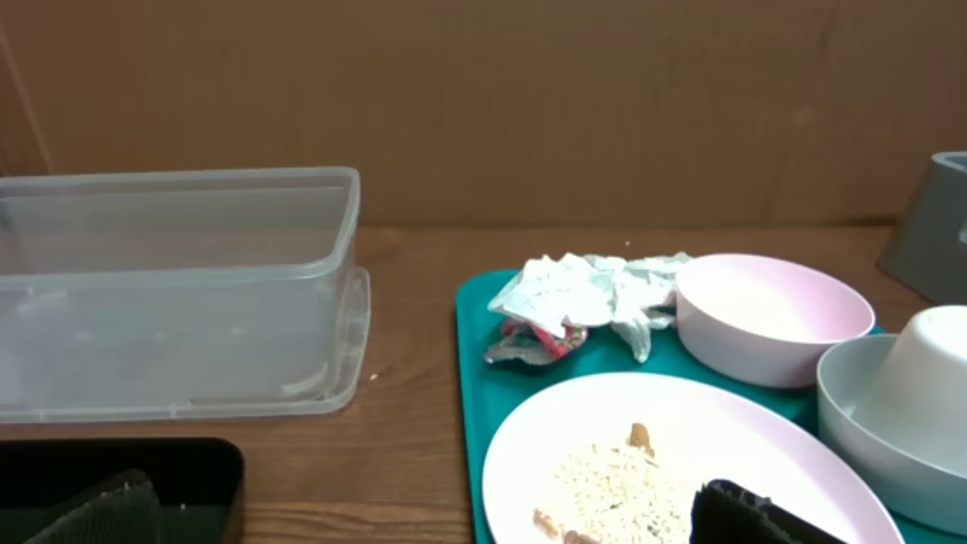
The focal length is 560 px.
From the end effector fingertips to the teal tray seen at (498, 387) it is 283 mm.
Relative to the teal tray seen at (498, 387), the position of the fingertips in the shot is lower.
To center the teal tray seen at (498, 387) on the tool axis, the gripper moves 46 mm right and 142 mm down.
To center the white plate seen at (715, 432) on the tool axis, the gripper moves 162 mm right and 131 mm down.
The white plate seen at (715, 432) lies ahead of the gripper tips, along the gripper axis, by 180 mm.
